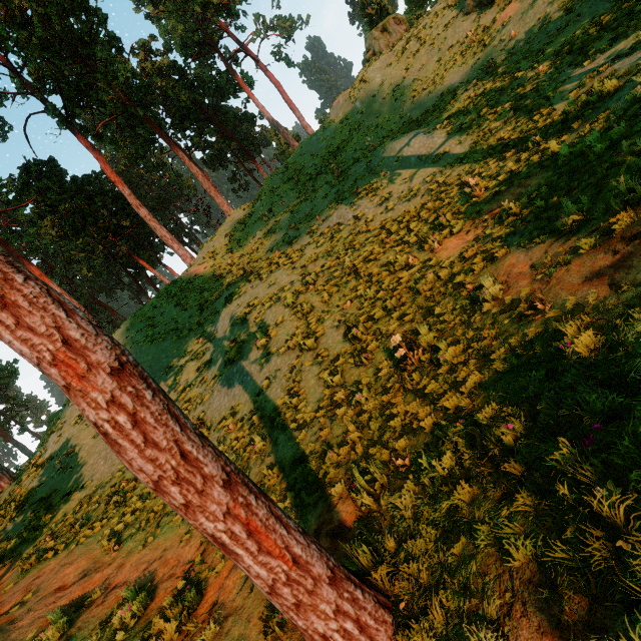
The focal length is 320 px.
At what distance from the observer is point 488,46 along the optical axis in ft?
58.7

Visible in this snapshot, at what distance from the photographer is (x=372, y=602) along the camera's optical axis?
319 centimetres

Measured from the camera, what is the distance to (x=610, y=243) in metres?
4.40

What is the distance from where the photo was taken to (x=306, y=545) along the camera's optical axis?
318cm

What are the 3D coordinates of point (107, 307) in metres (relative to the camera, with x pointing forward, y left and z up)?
(53.62, 35.61, 2.09)

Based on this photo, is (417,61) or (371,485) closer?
(371,485)

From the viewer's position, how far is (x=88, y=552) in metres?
8.77

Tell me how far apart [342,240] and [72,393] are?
11.9 m

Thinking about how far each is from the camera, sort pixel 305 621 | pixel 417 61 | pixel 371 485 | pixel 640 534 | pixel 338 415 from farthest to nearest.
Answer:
pixel 417 61 > pixel 338 415 > pixel 371 485 > pixel 305 621 > pixel 640 534

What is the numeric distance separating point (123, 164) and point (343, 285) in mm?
65539

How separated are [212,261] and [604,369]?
24769mm

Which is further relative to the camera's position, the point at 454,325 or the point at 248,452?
the point at 248,452

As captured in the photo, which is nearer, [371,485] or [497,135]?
[371,485]

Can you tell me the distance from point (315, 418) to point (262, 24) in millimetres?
73764

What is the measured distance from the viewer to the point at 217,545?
2932mm

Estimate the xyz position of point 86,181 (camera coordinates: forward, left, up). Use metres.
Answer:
(36.12, 26.36, 15.64)

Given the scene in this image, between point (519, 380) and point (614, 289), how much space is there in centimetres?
149

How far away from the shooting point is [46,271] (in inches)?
2094

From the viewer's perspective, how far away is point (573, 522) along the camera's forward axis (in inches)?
99.1

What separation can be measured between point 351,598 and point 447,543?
1106 mm

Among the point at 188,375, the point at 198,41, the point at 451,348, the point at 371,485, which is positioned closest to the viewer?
the point at 371,485

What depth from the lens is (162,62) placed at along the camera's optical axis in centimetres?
4122

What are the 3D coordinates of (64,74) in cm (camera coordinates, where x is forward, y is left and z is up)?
(2859, 2283, 2194)
